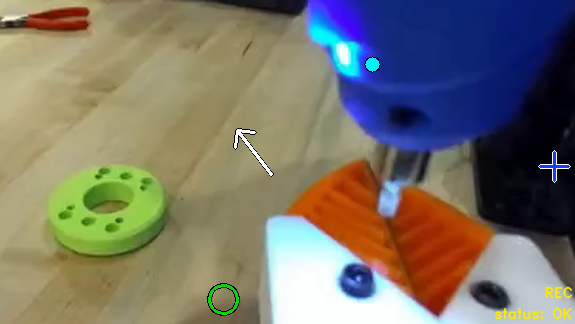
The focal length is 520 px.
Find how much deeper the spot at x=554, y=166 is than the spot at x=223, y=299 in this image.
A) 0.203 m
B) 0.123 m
B)
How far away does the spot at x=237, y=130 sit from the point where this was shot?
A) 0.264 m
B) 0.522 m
B)
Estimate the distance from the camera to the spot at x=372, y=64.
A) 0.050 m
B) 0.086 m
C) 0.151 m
B)
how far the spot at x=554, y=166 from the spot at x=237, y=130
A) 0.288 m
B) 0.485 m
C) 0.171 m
A)
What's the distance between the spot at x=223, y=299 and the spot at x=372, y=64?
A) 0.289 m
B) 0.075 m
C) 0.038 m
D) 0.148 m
A)
